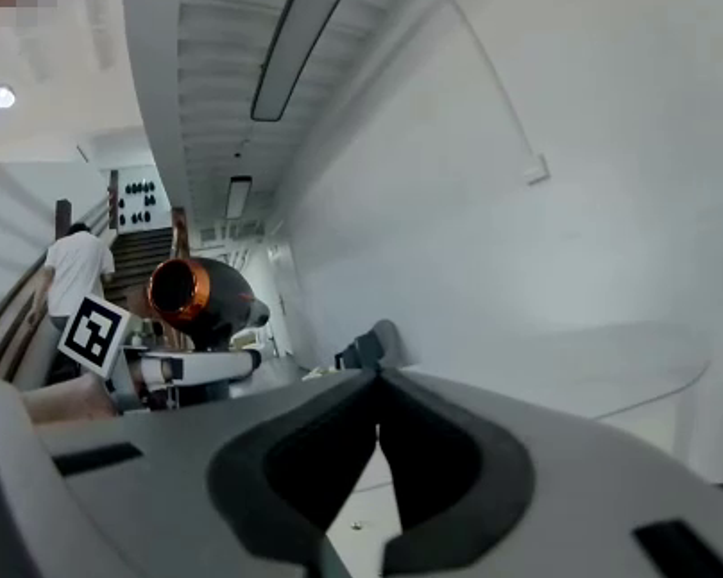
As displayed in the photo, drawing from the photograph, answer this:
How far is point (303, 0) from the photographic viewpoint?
2.222ft

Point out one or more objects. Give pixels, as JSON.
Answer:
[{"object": "hair dryer", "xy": [194, 294]}]

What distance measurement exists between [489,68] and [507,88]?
12.7cm

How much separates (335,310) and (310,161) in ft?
4.601

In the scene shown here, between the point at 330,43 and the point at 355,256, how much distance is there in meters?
1.491

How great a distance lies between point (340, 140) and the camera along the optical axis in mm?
1800

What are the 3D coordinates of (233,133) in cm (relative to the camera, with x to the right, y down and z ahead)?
(-114.9, -129.9, 199.1)

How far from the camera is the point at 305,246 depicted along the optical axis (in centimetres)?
283.2

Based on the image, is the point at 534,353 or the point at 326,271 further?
the point at 326,271

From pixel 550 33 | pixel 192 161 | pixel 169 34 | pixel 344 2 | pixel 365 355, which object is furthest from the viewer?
pixel 192 161

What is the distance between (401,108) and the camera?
121.6cm

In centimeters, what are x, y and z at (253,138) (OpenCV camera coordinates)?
(-102.6, -133.2, 214.8)

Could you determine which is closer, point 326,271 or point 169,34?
point 169,34

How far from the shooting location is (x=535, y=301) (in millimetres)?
914

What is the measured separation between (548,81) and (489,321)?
3.224 feet

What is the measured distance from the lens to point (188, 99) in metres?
1.428

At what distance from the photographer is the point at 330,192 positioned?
2.097 meters

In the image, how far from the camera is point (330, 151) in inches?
77.16
